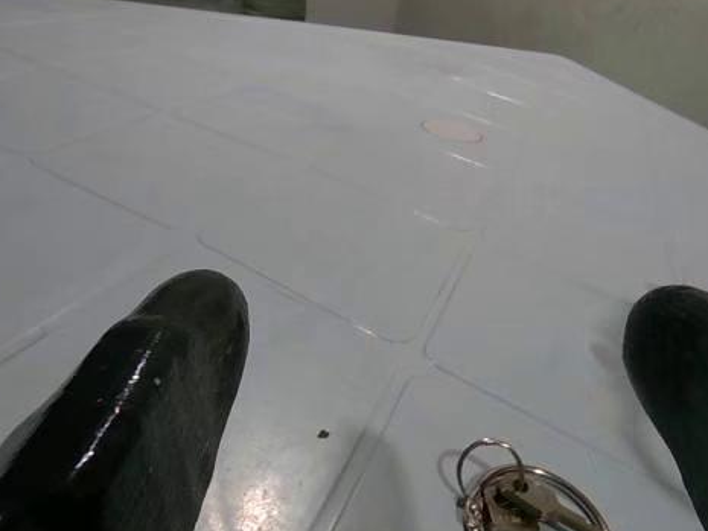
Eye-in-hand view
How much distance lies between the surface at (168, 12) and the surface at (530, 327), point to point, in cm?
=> About 61 centimeters.
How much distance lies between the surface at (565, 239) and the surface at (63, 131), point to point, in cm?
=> About 29 centimeters.
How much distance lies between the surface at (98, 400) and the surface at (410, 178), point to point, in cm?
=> About 34 centimeters.
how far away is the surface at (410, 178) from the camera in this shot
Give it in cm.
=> About 39 centimeters.
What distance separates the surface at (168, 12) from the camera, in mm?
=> About 704 millimeters.
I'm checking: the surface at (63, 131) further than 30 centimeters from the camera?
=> Yes.
